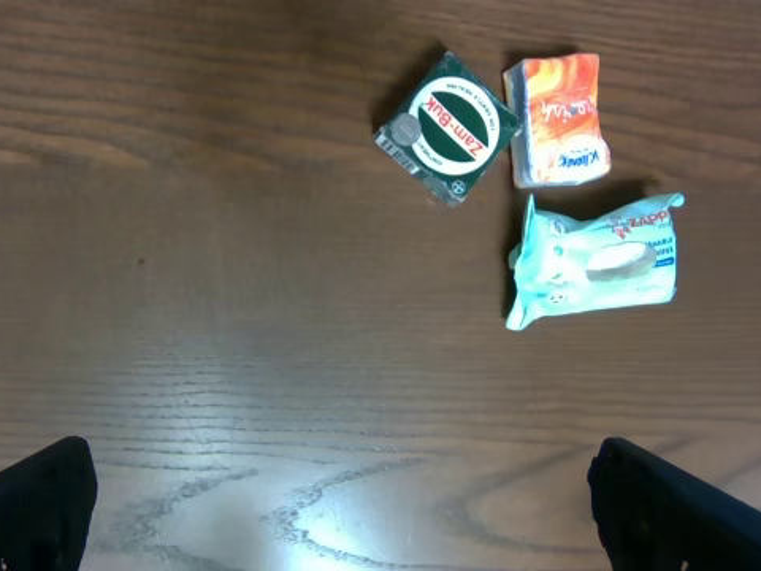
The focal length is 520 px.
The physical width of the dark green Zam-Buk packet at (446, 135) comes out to 6.0 cm.
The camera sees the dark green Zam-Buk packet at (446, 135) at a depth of 29.7 cm.
